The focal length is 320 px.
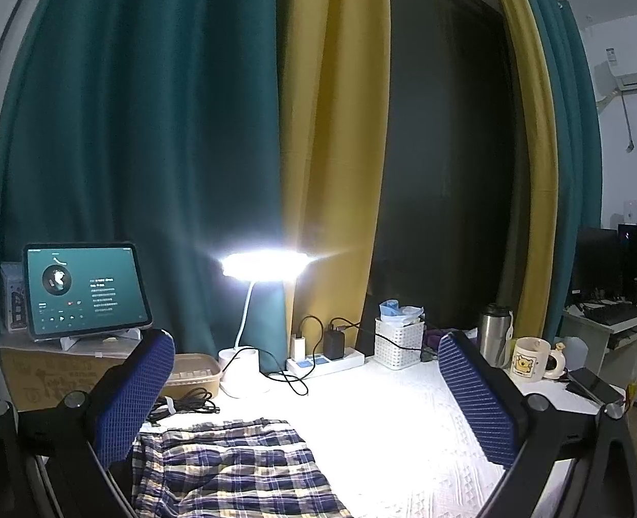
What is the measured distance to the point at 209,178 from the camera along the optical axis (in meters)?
0.566

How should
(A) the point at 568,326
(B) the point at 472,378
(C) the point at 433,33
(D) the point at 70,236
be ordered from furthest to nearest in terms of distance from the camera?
(A) the point at 568,326, (C) the point at 433,33, (D) the point at 70,236, (B) the point at 472,378

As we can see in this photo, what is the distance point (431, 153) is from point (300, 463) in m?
0.885

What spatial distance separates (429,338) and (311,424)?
0.464 m

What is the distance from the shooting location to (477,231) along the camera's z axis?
0.999m

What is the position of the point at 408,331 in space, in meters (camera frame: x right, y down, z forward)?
(0.215, 0.175, 0.715)

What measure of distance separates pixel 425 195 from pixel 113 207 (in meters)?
0.829

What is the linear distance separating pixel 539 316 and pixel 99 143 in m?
1.311

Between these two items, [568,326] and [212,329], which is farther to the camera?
[568,326]

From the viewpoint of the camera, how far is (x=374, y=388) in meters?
0.640

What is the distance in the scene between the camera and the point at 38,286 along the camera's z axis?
40.0cm

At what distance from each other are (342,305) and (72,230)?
63.8 cm

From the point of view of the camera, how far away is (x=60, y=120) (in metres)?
0.424

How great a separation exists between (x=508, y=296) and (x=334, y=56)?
939 mm

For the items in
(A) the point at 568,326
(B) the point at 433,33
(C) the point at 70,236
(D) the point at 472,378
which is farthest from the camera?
(A) the point at 568,326

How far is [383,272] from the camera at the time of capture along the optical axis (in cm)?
87.0

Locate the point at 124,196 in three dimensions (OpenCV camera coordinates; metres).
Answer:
(-0.380, -0.119, 0.523)

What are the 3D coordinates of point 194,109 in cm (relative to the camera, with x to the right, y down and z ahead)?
(-24.4, -29.4, 53.5)

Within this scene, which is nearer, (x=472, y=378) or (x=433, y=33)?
(x=472, y=378)

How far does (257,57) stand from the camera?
486 mm

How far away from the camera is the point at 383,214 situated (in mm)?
847

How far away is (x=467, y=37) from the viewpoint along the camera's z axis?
0.897 meters

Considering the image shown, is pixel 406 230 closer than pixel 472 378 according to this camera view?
No
